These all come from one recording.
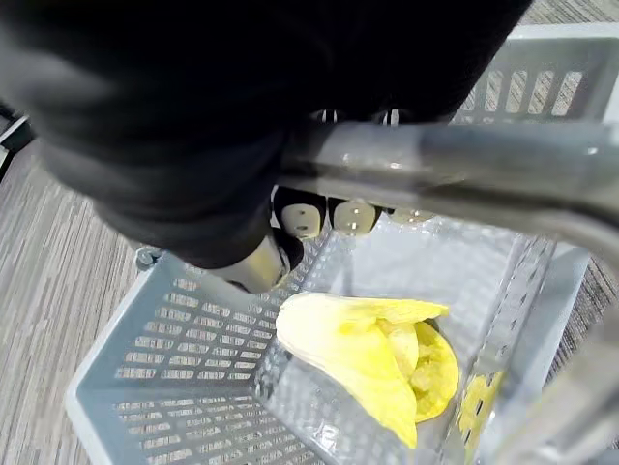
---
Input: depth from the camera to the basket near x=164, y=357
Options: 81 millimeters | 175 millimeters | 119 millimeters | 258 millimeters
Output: 258 millimeters
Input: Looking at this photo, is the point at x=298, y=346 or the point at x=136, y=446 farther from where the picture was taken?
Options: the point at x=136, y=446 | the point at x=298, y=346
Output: the point at x=298, y=346
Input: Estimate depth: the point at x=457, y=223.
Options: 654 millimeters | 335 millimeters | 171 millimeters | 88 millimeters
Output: 335 millimeters
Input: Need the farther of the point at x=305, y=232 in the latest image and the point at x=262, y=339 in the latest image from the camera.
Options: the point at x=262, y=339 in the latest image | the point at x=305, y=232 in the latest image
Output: the point at x=262, y=339 in the latest image
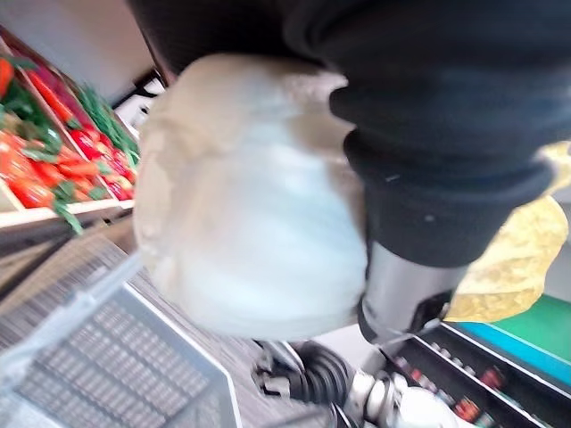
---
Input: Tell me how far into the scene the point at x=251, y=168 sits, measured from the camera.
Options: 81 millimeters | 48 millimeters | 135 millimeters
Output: 81 millimeters
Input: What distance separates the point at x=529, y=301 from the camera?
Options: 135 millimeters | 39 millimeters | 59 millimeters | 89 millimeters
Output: 135 millimeters
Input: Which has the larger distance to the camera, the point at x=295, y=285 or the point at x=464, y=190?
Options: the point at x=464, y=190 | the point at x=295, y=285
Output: the point at x=295, y=285
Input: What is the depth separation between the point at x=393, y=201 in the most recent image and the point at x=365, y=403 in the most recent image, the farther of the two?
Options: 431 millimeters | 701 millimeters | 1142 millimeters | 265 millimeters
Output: 265 millimeters
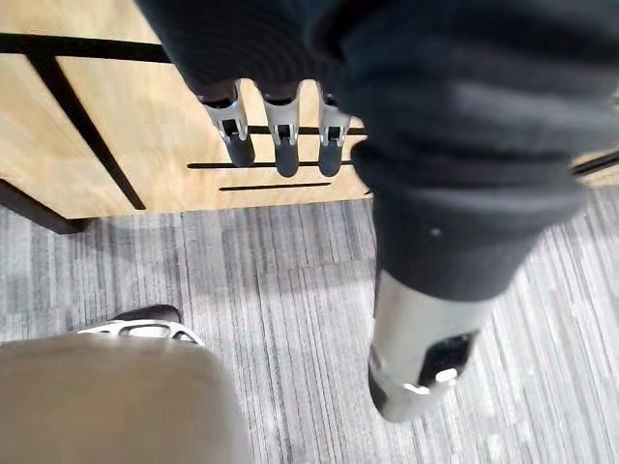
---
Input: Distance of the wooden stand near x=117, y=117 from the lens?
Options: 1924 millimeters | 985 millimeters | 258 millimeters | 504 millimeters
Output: 258 millimeters
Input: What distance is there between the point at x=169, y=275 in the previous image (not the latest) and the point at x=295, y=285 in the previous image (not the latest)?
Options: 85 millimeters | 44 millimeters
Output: 44 millimeters
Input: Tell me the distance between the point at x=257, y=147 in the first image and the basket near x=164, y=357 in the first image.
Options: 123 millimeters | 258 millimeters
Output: 258 millimeters
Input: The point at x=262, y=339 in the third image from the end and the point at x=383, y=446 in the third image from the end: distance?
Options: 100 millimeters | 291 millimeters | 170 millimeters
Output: 170 millimeters
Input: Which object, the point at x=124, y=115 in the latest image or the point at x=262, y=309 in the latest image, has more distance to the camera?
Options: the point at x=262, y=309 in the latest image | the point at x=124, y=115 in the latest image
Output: the point at x=262, y=309 in the latest image
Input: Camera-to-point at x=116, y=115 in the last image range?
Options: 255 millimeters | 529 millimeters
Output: 255 millimeters
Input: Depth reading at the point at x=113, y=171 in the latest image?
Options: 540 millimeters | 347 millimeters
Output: 347 millimeters
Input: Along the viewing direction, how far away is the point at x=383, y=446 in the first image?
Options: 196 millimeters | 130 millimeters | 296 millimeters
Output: 296 millimeters
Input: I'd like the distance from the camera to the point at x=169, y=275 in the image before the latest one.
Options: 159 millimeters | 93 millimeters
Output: 93 millimeters
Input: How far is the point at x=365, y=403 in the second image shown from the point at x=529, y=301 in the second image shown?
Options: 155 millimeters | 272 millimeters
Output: 272 millimeters
